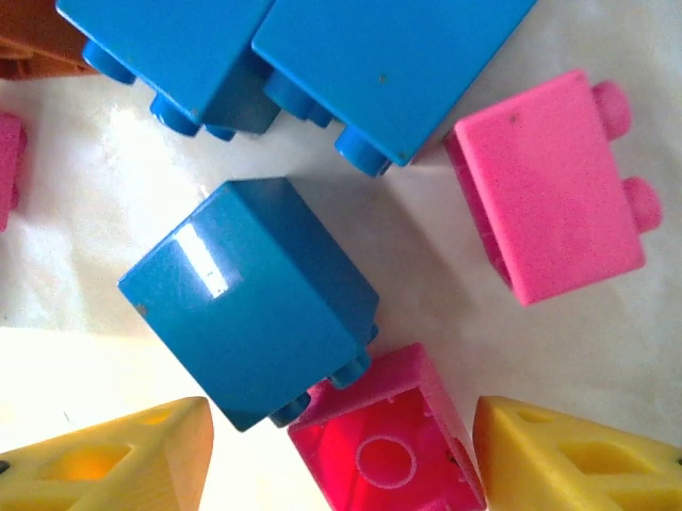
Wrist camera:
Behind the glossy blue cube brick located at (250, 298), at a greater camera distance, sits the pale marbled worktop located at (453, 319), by three centimetres.
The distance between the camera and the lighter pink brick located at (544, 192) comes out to six centimetres.
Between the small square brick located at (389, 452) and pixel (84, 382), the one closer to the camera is the small square brick located at (389, 452).
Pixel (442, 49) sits six centimetres from the camera.
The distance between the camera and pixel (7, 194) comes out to eleven centimetres.
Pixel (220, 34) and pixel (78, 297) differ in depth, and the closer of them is pixel (220, 34).
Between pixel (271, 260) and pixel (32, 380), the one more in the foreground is pixel (271, 260).
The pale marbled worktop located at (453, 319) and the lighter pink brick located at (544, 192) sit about five centimetres from each other.
